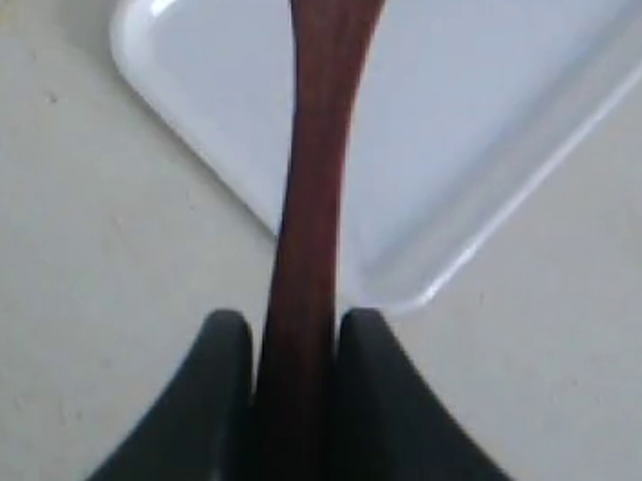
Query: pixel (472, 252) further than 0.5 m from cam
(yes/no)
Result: no
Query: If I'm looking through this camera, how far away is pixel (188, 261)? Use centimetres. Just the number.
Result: 39.0
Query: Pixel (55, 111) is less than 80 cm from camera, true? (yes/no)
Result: yes
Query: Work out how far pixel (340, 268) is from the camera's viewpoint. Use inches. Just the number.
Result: 16.1
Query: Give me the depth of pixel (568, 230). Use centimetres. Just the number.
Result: 44.4
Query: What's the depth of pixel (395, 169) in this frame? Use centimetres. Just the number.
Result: 41.6
